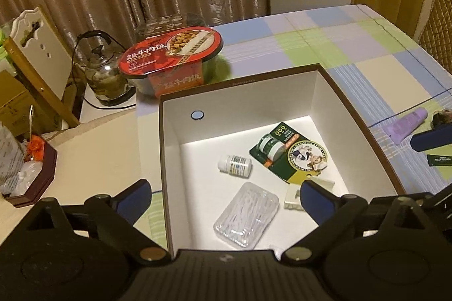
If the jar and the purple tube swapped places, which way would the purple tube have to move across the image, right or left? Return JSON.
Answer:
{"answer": "left"}
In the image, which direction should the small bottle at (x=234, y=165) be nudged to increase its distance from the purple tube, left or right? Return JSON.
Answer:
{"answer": "left"}
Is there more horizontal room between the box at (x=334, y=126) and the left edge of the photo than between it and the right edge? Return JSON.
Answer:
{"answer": "yes"}
